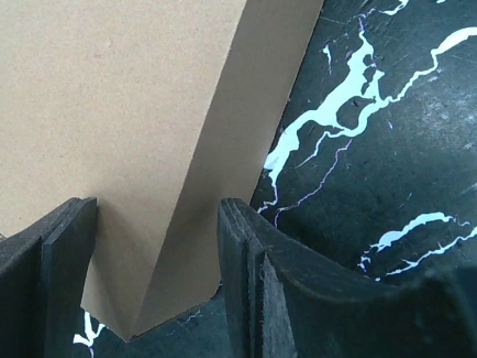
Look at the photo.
Would a 0.8 in advance of the TCP along its approach vector fall short of the box at pixel x=101, y=43? True or false?
True

Is the box at pixel x=101, y=43 leftwards compared to the claw? True or false?
True

